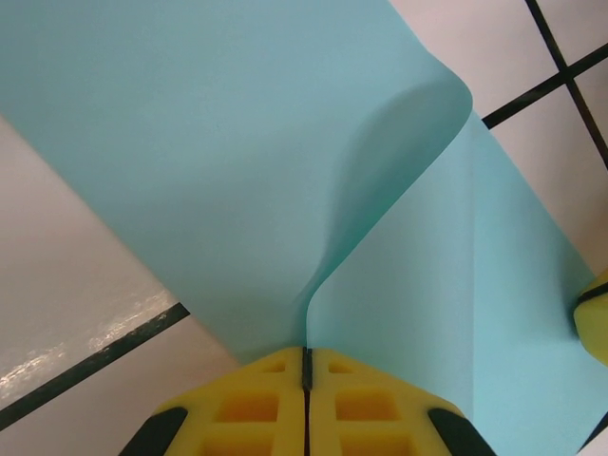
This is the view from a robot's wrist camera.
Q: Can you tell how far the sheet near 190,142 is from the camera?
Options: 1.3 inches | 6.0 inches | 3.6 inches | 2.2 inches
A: 3.6 inches
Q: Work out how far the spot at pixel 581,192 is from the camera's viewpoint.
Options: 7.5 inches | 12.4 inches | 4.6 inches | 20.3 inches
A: 4.6 inches
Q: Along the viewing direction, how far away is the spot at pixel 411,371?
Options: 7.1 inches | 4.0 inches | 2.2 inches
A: 4.0 inches
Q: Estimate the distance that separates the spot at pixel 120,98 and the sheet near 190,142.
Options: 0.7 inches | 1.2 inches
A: 0.7 inches
